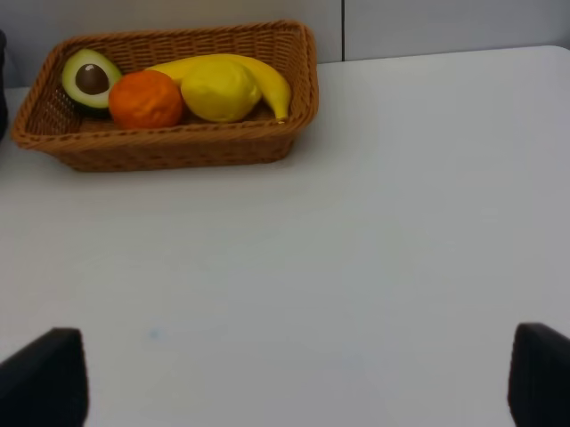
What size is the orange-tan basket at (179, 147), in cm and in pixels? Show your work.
True span ≈ 29.7 cm
Opposite edges: (19, 110), (318, 88)
Span in the image = √((318 - 19)² + (110 - 88)²) = 300 px
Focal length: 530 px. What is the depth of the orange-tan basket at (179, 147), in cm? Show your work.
Depth = focal length × true span / span in the image = 530 × 29.7 / 300 = 52.5 cm
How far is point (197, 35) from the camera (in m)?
0.62
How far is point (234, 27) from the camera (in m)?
0.61
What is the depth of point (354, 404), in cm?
37.7
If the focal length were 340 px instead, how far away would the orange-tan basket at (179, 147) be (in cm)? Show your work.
Depth = focal length × true span / span in the image = 340 × 29.7 / 300 = 33.7 cm
